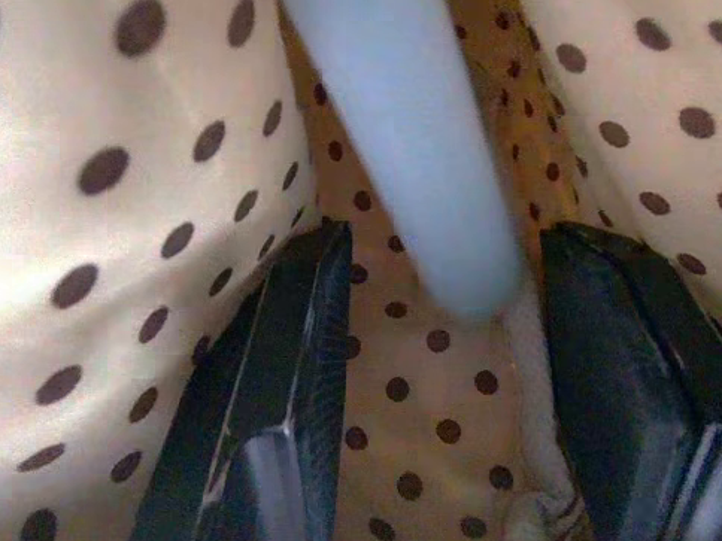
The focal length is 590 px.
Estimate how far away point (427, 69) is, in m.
0.070
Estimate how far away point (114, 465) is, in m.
0.067
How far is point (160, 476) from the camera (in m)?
0.060
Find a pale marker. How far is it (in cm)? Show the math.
Position in the image: (378, 54)
Endpoints: (324, 85), (458, 45)
Size in pixels = sqrt((458 - 324)^2 + (85 - 45)^2) = 140 px
Physical size ≈ 1.7 cm
Depth = focal length * physical size / size in pixels = 590 * 1.7 / 140 = 7.2 cm
